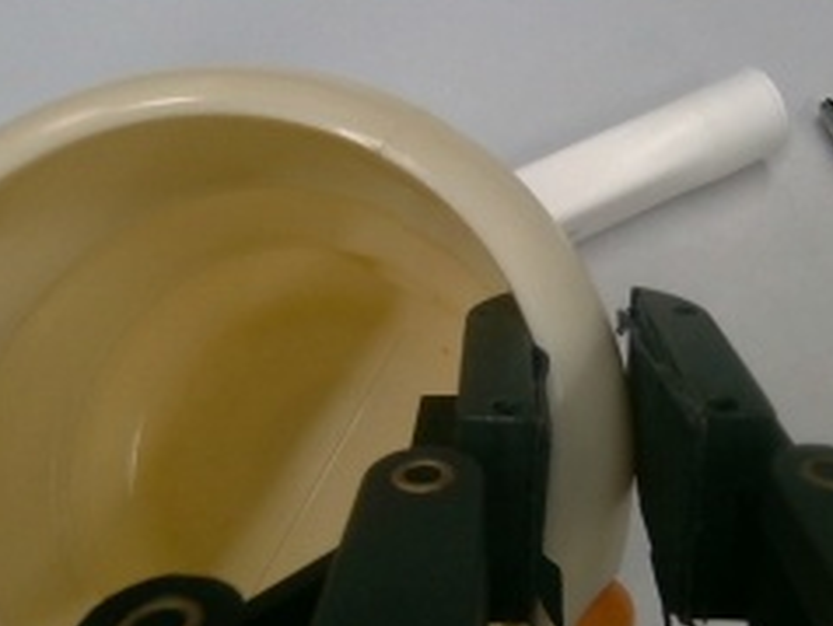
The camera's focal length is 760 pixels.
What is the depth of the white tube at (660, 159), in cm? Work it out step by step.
Actual span: about 2.2 cm
Endpoints: (642, 118), (676, 195)
Span in pixels = sqrt((676 - 642)^2 + (195 - 118)^2) = 84 px
Distance = focal length * actual span / span in pixels = 760 * 2.2 / 84 = 19.9 cm
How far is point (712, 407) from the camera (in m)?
0.076
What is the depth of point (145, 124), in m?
0.100
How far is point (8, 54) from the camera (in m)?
0.231
